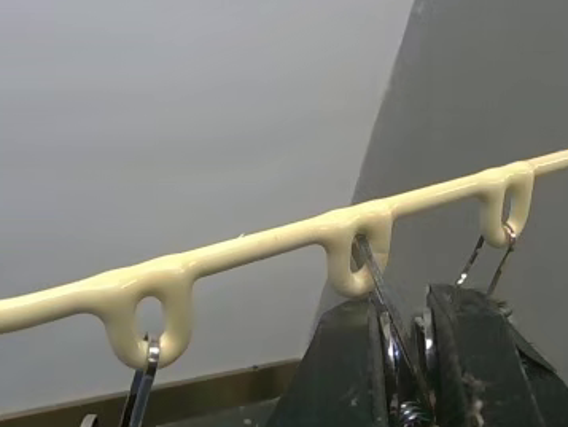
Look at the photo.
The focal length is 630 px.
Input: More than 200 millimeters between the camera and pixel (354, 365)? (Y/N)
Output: N.
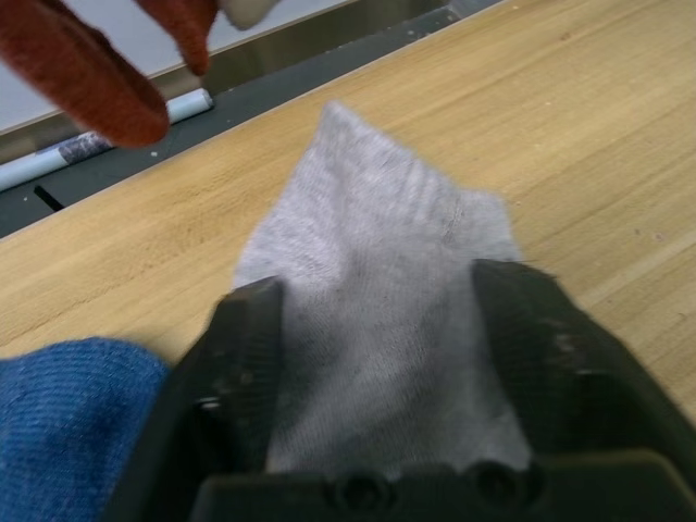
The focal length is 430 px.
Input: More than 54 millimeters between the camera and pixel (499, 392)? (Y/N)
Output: Y.
